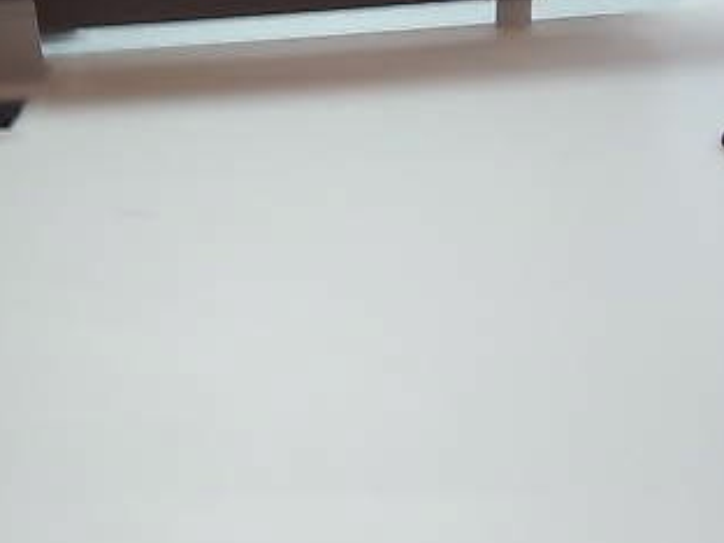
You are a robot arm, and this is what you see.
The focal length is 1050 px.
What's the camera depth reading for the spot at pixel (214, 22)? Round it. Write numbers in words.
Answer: seventy-four centimetres
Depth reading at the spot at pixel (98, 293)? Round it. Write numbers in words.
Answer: forty-five centimetres
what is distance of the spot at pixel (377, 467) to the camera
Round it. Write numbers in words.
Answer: thirty-five centimetres
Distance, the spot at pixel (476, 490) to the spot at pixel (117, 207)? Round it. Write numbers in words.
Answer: twenty-seven centimetres
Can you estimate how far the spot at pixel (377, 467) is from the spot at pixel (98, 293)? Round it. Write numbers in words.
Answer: seventeen centimetres
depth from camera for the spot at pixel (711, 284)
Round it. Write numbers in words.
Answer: forty-four centimetres
